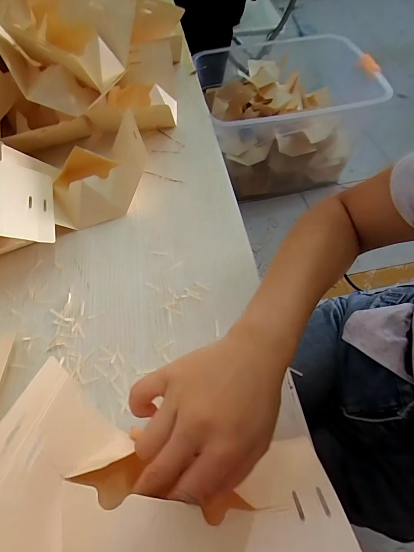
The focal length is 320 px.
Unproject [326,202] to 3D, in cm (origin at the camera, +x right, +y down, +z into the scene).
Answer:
(12.6, -7.8, 33.9)

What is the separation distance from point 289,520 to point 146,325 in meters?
0.230

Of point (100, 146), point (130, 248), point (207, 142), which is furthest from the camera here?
point (100, 146)

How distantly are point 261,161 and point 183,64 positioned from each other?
2.181 feet

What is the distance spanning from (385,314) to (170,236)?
0.991 feet

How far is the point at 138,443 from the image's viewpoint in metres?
0.205

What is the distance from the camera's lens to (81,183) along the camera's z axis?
41.8 cm

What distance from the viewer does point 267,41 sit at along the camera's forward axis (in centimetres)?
138.4

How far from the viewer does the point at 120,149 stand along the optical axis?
46.4 centimetres

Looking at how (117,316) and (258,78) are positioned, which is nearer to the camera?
(117,316)

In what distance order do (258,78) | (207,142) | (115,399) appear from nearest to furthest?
(115,399) < (207,142) < (258,78)

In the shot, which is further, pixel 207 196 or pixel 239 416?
pixel 207 196

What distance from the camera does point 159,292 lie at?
0.392 m

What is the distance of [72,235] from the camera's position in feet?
1.454

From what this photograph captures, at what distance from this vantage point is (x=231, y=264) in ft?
1.342

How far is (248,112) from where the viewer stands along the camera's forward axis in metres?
1.234

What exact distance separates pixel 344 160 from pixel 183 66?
968 mm

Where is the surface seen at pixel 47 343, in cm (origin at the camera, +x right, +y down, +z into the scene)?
(-18.3, 7.7, 36.5)

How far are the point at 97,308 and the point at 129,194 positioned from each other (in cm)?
16.6

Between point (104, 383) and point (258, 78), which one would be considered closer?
point (104, 383)

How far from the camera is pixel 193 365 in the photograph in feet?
0.729

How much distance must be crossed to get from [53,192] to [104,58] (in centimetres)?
24.8

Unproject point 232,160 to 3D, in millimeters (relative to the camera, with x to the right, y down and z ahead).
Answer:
(98, -436, 1205)
